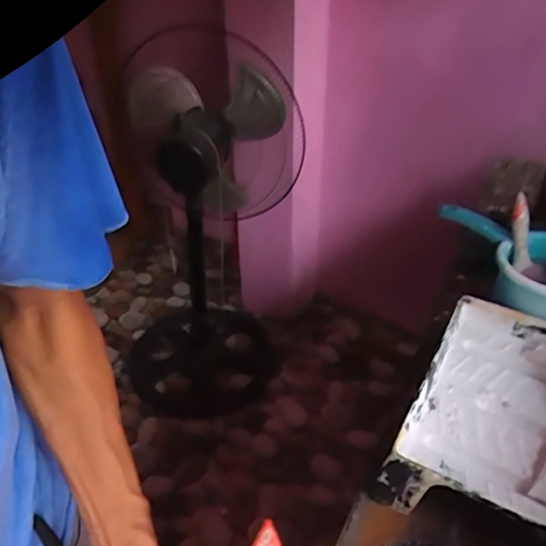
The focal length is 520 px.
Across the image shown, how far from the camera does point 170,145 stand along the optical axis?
1.22 meters

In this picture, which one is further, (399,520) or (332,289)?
(332,289)

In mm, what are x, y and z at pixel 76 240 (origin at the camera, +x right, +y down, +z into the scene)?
(-124, -20, 326)

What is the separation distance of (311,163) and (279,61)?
49.2cm

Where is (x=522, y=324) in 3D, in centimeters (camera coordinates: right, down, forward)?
(33.9, 7.0, 70.4)

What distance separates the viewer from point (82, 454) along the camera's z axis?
1.233 feet

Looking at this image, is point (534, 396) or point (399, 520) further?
point (534, 396)

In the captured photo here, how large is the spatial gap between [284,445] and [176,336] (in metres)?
0.55

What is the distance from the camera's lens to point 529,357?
0.68 meters

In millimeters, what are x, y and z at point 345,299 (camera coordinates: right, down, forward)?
(264, 97, 1882)

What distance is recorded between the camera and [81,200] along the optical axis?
1.017 feet

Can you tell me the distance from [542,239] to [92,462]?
677mm

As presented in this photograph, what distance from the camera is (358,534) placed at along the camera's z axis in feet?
1.74

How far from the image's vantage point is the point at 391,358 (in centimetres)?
170.0

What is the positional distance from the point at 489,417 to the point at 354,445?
91.9 cm

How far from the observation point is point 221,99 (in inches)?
51.75

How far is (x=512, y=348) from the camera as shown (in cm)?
69.6

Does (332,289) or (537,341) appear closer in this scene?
(537,341)

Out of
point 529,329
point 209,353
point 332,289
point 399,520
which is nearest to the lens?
point 399,520

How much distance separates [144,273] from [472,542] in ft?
5.93

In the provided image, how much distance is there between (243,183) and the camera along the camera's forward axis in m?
1.45

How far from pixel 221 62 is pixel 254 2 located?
0.559 ft

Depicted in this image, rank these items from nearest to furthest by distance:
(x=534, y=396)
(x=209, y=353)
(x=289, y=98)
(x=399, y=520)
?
(x=399, y=520)
(x=534, y=396)
(x=289, y=98)
(x=209, y=353)
